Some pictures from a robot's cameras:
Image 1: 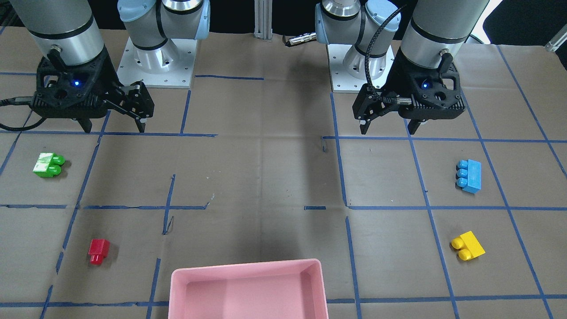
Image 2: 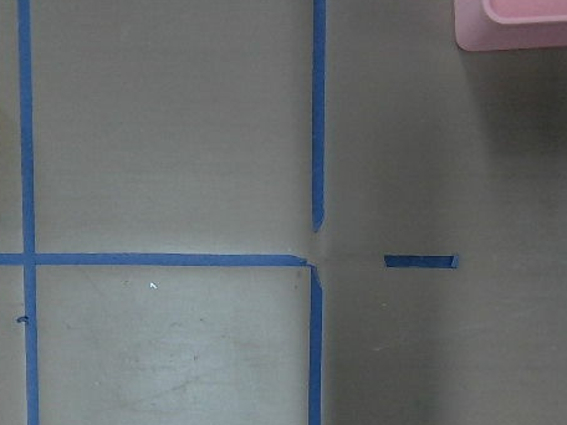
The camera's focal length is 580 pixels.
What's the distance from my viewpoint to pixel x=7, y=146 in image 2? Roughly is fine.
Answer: roughly 49cm
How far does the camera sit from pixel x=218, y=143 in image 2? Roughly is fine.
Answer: roughly 48cm
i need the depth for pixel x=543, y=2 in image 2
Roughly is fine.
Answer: roughly 46cm
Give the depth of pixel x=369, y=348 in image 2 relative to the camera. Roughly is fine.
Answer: roughly 48cm
